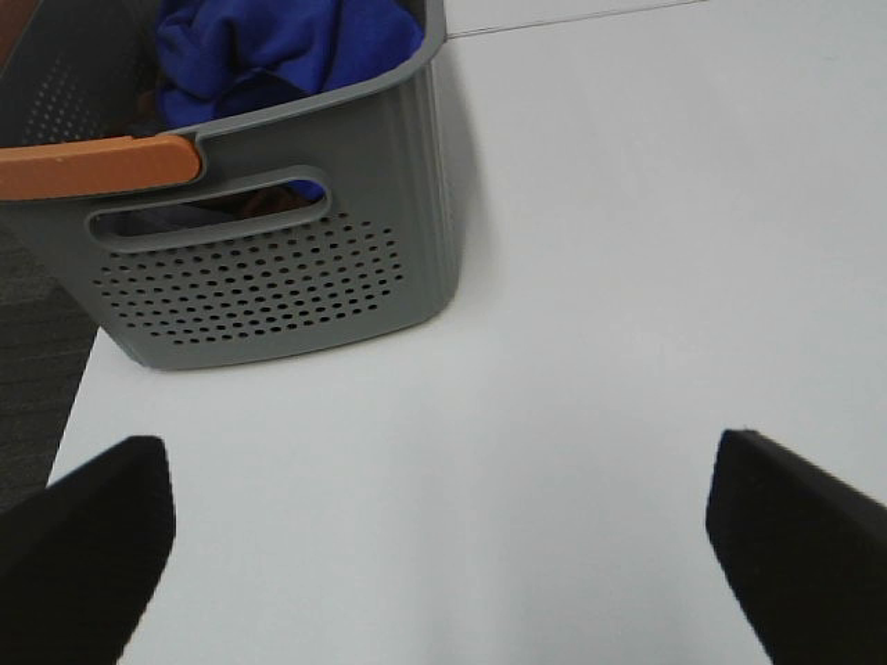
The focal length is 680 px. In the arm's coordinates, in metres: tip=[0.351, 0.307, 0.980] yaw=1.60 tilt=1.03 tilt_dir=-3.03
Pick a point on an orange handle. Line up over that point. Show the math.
Orange handle: at (97, 164)
Spot straight below the gripper: below the picture
Gap right in the picture ≈ -0.158 m
Gap up in the picture ≈ 0.185 m
Picture right, in the arm's axes = (cos(yaw), sin(yaw)) = (cos(1.60), sin(1.60)) = (-0.029, 1.000)
Picture up, in the arm's axes = (-sin(yaw), cos(yaw)) = (-1.000, -0.029)
Move = gap right × picture right + gap up × picture up = -0.158 × (-0.029, 1.000) + 0.185 × (-1.000, -0.029) = (-0.180, -0.163) m
New position = tip + move = (0.351, 0.307) + (-0.180, -0.163) = (0.171, 0.144) m
Length of the move = √((-0.180)² + (-0.163)²) = 0.243 m
Lined up to begin with (within 0.02 m)? 0.243 ≥ 0.02, so no
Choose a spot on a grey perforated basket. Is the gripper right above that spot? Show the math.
Grey perforated basket: at (264, 284)
Spot straight below the gripper: below the picture
Gap right in the picture ≈ -0.119 m
Gap up in the picture ≈ 0.198 m
Picture right, in the arm's axes = (cos(yaw), sin(yaw)) = (cos(1.60), sin(1.60)) = (-0.029, 1.000)
Picture up, in the arm's axes = (-sin(yaw), cos(yaw)) = (-1.000, -0.029)
Move = gap right × picture right + gap up × picture up = -0.119 × (-0.029, 1.000) + 0.198 × (-1.000, -0.029) = (-0.195, -0.125) m
New position = tip + move = (0.351, 0.307) + (-0.195, -0.125) = (0.156, 0.182) m
Length of the move = √((-0.195)² + (-0.125)²) = 0.232 m
Lined up (within 0.02 m)? 0.232 ≥ 0.02, so no
